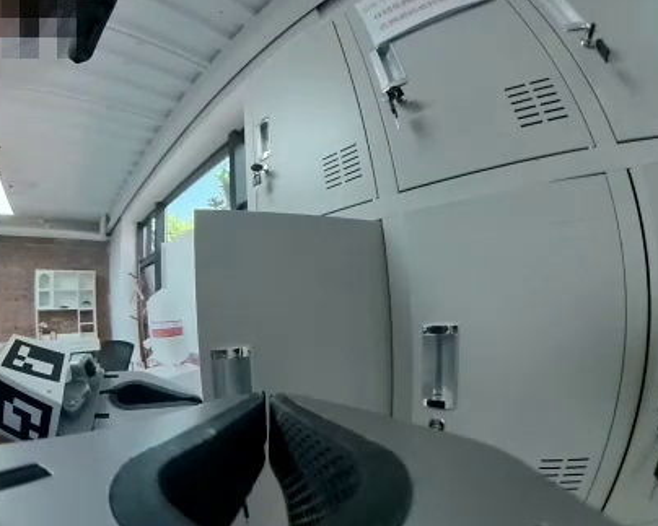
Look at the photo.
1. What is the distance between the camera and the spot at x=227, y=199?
Looks like 196.7 centimetres.
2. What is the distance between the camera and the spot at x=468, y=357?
Looks like 29.2 centimetres.
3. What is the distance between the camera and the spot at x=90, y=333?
Looks like 274.8 centimetres.
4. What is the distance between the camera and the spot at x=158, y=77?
Looks like 131.5 centimetres.
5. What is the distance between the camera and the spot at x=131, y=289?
Looks like 281.0 centimetres.
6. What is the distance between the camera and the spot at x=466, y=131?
Looks like 30.5 centimetres.
